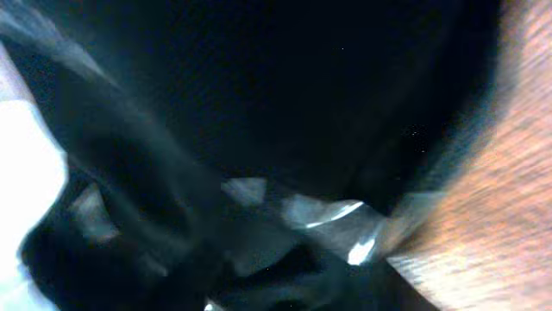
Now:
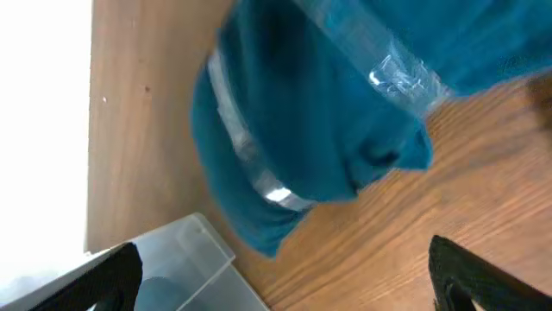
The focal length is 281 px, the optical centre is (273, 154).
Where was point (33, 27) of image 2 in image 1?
out of view
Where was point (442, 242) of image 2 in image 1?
on the gripper
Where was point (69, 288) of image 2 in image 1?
on the gripper
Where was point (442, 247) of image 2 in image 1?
on the gripper
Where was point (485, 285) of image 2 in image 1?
on the gripper
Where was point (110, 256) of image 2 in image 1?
on the gripper
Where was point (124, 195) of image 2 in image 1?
out of view
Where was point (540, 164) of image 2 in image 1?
out of view
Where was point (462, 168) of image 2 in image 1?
out of view
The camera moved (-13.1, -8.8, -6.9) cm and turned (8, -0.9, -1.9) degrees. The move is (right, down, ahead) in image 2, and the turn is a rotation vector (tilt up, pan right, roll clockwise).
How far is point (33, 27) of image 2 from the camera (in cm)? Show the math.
Same point in image 1: out of view, so can't triangulate
Estimated depth ~ 32.3 cm
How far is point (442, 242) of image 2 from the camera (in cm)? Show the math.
Same point in image 1: it moves with the camera, so can't triangulate
Estimated depth ~ 8.7 cm
